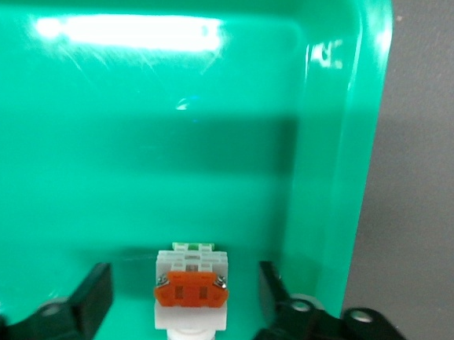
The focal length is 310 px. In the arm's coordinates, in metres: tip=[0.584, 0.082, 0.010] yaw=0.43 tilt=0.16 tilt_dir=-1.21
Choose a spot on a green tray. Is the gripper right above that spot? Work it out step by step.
Green tray: pixel (188, 137)
Where the gripper would land: (185, 286)
Error right in the picture ≈ 0.004 m
Error up in the picture ≈ 0.080 m
Picture right, in the arm's axes = (cos(yaw), sin(yaw)) = (cos(0.43), sin(0.43)) = (0.909, 0.417)
Picture up, in the arm's axes = (-sin(yaw), cos(yaw)) = (-0.417, 0.909)
Move = error right × picture right + error up × picture up = 0.004 × (0.909, 0.417) + 0.080 × (-0.417, 0.909) = (-0.030, 0.074) m
Goal = tip + move = (0.584, 0.082) + (-0.030, 0.074) = (0.554, 0.156) m
Length of the move = √((-0.030)² + 0.074²) = 0.080 m
Lined up (within 0.02 m)? 0.080 ≥ 0.02, so no
